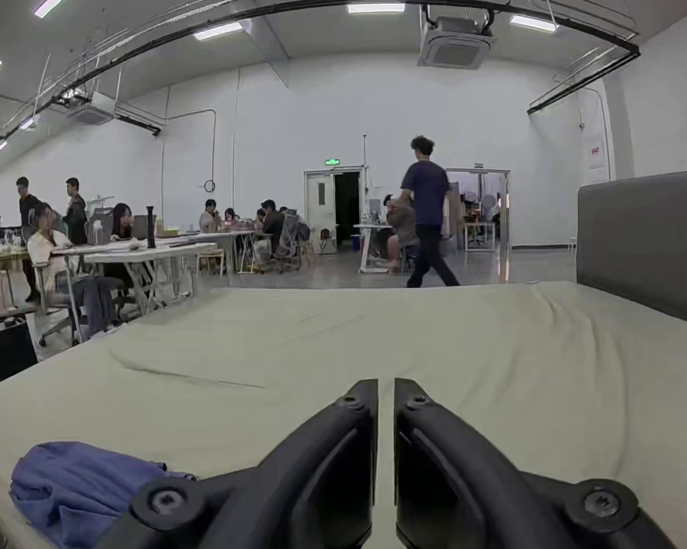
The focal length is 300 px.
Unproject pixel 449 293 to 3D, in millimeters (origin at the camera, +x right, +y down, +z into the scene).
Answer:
(469, 90, 1271)

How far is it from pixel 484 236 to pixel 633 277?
682.4 centimetres

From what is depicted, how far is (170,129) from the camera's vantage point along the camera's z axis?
7251 millimetres

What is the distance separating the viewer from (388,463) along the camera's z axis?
0.368 metres

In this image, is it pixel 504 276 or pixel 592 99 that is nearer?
pixel 504 276

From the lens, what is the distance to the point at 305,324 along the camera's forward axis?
974 millimetres

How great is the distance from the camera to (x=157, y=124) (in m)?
7.211

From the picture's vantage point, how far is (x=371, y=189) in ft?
22.964

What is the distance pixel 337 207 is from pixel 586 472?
731.1 centimetres

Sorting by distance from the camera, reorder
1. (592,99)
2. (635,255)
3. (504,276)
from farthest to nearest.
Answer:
(592,99) > (504,276) > (635,255)

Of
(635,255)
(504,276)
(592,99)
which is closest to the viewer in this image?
(635,255)

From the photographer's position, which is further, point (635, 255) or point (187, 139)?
point (187, 139)

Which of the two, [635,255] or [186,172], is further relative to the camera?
[186,172]

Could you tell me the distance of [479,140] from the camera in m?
6.449

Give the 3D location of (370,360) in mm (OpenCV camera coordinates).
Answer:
(62, 208, 702)

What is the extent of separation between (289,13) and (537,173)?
23.548ft

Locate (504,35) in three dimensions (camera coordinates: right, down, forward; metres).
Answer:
(3.650, -5.640, 4.787)

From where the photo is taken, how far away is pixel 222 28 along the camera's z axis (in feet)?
15.086

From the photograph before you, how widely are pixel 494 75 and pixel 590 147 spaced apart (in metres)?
3.339

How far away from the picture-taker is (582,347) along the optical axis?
0.593m

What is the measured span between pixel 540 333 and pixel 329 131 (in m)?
7.228

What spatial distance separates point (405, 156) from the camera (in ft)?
22.185

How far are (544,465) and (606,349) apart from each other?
1.533ft
